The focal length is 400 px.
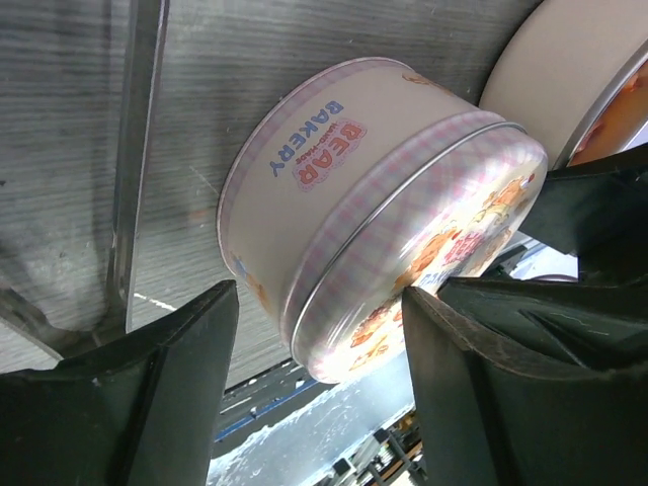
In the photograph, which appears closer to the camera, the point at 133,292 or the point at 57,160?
the point at 57,160

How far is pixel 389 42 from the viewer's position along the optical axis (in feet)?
0.55

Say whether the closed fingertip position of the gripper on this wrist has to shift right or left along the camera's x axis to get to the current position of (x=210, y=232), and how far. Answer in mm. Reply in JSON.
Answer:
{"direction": "left", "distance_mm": 47}

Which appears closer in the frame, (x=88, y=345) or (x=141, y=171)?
(x=141, y=171)

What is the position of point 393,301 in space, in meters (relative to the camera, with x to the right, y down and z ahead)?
(0.025, 0.020, 0.144)

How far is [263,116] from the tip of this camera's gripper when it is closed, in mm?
69

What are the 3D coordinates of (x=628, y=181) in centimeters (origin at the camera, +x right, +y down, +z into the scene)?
(14.6, -3.0, 18.8)

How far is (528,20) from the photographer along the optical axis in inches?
8.29

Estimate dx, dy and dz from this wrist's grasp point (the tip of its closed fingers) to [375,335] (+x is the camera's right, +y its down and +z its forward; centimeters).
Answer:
(2.2, 1.9, 1.0)

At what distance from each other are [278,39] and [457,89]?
0.12 metres

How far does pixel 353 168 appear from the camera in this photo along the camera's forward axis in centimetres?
12.7

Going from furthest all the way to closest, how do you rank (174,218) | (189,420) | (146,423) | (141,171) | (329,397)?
(329,397) → (174,218) → (141,171) → (189,420) → (146,423)

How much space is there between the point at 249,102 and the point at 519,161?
0.10 meters

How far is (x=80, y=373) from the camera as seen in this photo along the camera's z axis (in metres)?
0.06

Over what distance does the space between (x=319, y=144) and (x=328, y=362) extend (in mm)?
79

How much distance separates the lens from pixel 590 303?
0.15 metres

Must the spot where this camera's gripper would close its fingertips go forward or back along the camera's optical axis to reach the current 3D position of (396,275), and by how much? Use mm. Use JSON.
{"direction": "back", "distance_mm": 21}

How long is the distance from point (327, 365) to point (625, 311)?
0.359 ft

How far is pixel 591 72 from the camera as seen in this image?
0.18 meters

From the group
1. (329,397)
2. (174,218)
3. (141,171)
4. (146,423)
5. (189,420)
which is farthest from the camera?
(329,397)

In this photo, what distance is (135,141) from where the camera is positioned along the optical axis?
0.13 m

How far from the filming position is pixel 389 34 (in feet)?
0.54

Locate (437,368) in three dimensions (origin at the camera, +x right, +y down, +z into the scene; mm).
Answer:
(29, 32, 103)

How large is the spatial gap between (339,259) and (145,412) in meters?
0.07

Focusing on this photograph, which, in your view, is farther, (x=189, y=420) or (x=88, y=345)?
(x=88, y=345)

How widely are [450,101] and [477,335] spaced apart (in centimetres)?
8.8

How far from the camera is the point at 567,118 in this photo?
0.19 meters
